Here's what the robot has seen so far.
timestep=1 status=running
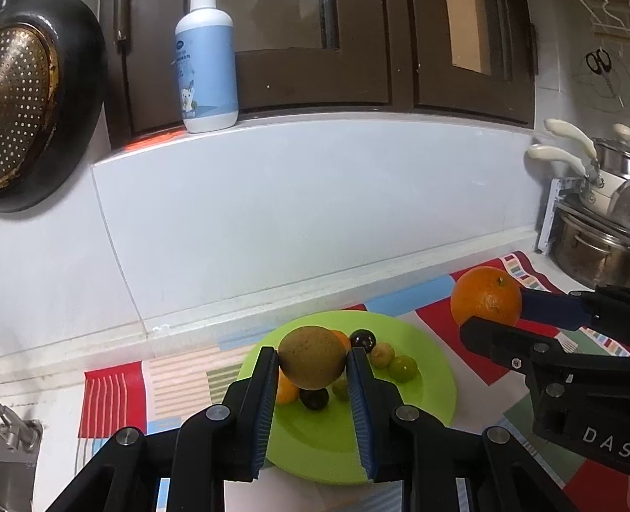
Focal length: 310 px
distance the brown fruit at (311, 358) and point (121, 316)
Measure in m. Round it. 0.29m
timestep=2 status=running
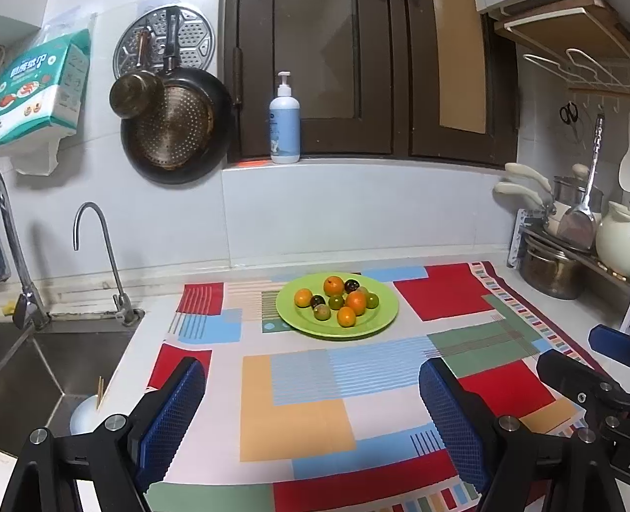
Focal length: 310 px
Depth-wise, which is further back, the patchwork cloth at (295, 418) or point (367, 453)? the patchwork cloth at (295, 418)
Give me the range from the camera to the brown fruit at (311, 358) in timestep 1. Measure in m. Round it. 0.11m
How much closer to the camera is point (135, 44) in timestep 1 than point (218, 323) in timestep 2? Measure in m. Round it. 0.27m
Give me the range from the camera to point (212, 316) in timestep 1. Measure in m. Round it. 0.34m
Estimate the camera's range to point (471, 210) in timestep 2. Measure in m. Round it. 0.67m
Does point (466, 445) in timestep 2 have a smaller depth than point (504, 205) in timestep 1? yes
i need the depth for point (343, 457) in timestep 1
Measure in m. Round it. 0.21m
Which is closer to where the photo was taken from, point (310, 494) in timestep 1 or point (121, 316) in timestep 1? point (310, 494) in timestep 1
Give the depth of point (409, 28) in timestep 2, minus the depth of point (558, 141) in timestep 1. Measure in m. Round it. 0.09m
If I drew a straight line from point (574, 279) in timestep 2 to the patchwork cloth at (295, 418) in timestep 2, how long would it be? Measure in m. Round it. 0.69m
